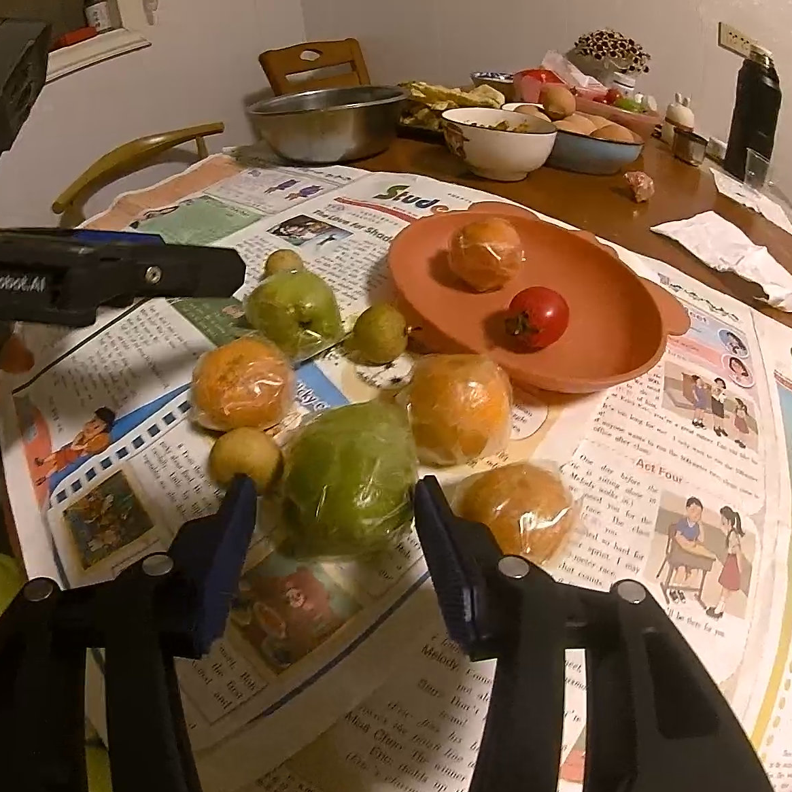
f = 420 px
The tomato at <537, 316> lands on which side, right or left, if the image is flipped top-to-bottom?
right
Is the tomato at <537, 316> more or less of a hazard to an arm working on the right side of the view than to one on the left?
more
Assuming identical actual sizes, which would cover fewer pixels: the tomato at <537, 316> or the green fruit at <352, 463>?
the tomato
